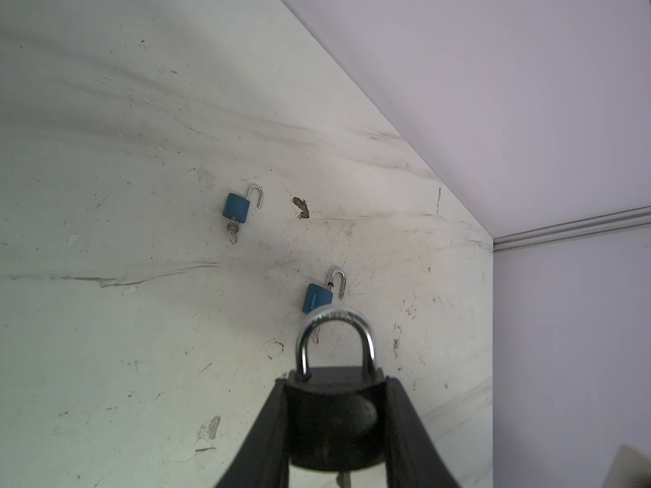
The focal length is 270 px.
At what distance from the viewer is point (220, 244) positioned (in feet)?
0.988

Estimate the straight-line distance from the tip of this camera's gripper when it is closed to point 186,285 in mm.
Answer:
227

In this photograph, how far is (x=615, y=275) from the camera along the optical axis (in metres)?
0.566

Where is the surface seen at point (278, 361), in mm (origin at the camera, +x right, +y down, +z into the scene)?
(-52, 124, 316)

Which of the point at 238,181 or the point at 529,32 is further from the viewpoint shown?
the point at 529,32

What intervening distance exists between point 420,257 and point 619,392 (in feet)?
1.462

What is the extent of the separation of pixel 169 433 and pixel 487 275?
0.720 meters

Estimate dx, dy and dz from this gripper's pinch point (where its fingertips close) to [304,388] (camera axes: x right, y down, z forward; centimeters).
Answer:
(-1.0, -0.9, -1.1)

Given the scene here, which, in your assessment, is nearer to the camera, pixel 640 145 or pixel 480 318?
pixel 640 145

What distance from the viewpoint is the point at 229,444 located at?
27.2 cm

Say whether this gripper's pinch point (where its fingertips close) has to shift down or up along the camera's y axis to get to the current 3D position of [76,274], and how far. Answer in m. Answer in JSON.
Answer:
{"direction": "up", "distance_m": 0.027}

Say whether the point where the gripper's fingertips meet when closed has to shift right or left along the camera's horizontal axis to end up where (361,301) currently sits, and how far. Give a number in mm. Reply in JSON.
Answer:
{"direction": "right", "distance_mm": 51}

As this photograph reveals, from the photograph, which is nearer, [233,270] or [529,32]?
[233,270]

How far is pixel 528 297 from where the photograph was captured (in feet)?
2.230

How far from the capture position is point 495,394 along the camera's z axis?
25.61 inches

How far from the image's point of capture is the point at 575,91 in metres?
0.420

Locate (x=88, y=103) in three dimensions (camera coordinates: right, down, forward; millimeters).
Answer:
(-211, -118, 255)

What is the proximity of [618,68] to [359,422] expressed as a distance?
59.4cm

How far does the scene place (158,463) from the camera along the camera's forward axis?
0.782ft

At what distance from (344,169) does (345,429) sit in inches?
15.53

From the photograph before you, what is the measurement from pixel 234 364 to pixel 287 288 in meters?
0.095

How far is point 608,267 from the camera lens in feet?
1.911

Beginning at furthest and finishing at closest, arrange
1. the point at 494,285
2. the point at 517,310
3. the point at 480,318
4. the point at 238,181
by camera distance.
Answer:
the point at 494,285 → the point at 517,310 → the point at 480,318 → the point at 238,181

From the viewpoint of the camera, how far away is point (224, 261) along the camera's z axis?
11.84 inches

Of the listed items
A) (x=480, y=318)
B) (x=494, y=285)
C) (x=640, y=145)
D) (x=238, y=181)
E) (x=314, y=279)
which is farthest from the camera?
(x=494, y=285)

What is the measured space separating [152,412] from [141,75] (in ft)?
0.979

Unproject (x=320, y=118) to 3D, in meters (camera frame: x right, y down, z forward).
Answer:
(-0.007, -0.183, 0.428)
